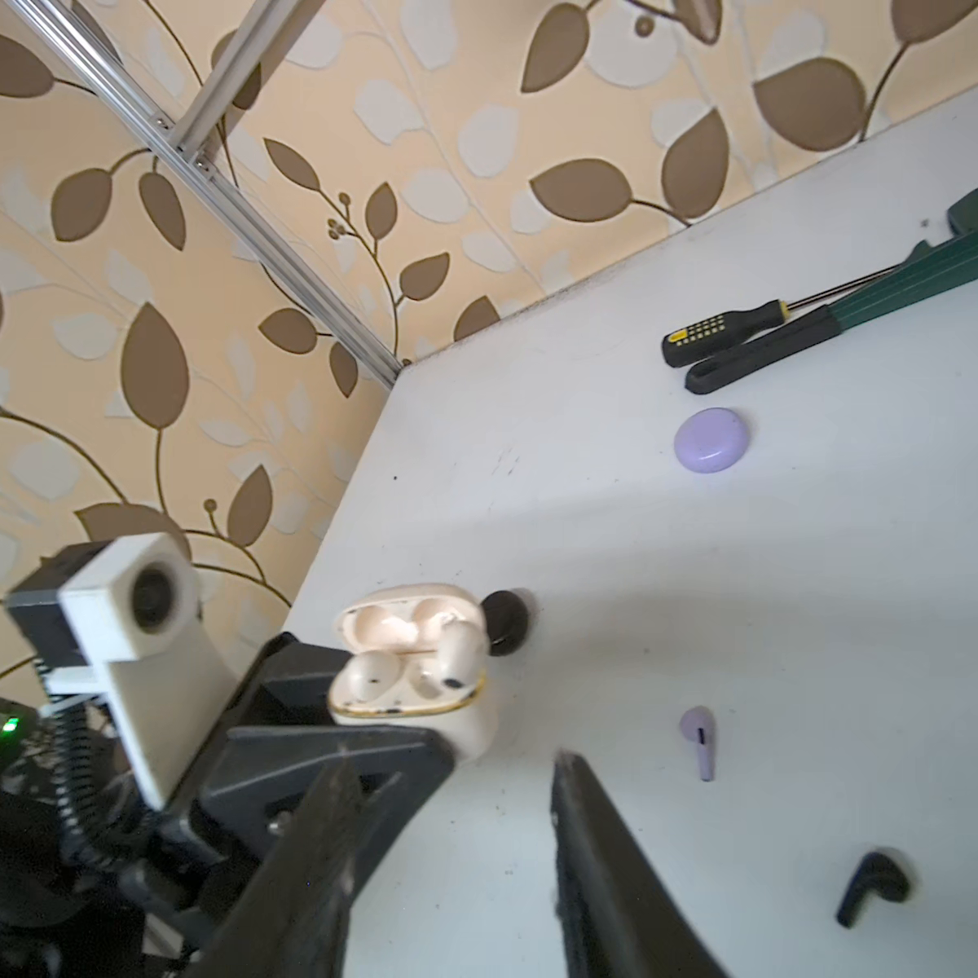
In the OpenGL convention, where the camera looks down the negative z axis, which object has the more negative z value, the white earbud at pixel x=463, y=640 or the screwdriver at pixel x=729, y=328? -> The screwdriver.
Because of the screwdriver at pixel x=729, y=328, which side of the frame is the risky lane, left or right? -> Right.
Suppose the white earbud at pixel x=463, y=640 and the screwdriver at pixel x=729, y=328 swapped spots. In the image, which side of the white earbud at pixel x=463, y=640 would the screwdriver at pixel x=729, y=328 then be on: right or left? -> Left.
Flicking between left and right images of a stereo camera here, which would appear to jump less: the white earbud at pixel x=463, y=640 or the screwdriver at pixel x=729, y=328? -> The screwdriver.
